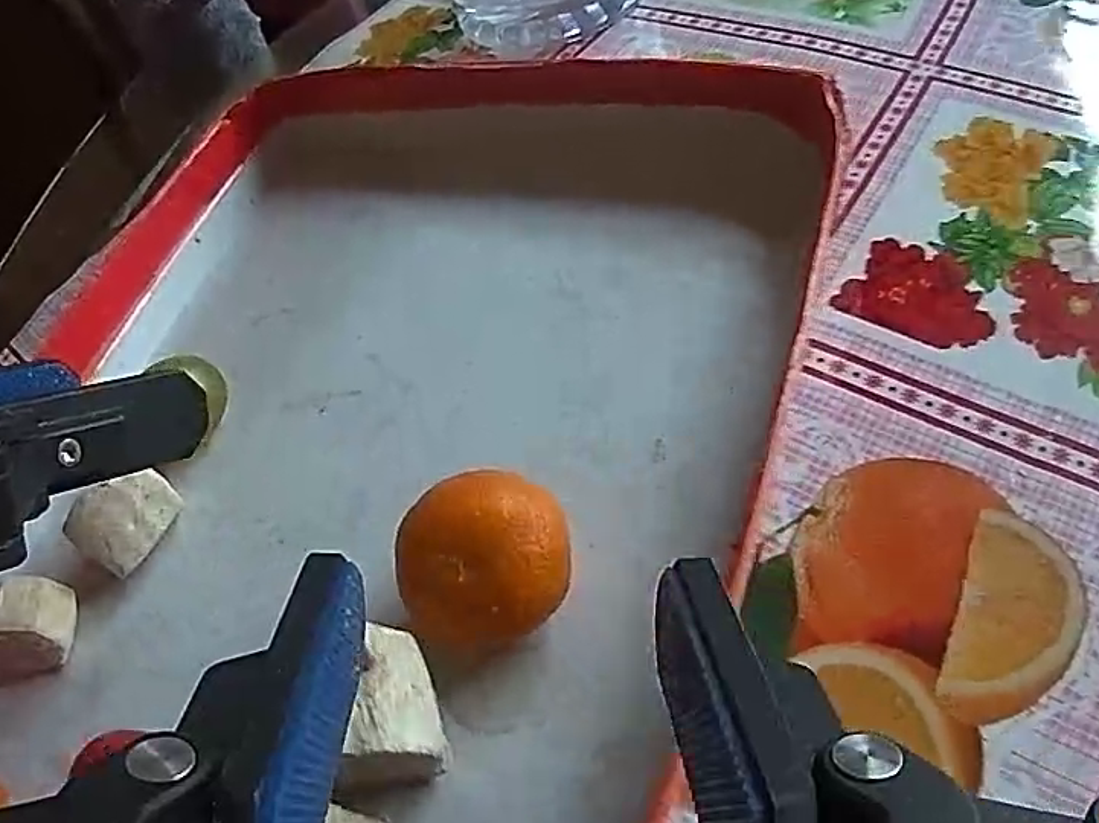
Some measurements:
### Check whether the orange at pixel (479,552) measures more than 0.79 in from side to side.
Options: No | Yes
Yes

### How far apart, point to point, are the tray at pixel (555,276) and the orange at pixel (479,552)?
Options: 2.7 in | 5.9 in | 8.7 in | 4.0 in
4.0 in

### Of the orange at pixel (479,552) and the tray at pixel (555,276), which one is farther from the camera?
Options: the tray | the orange
the tray

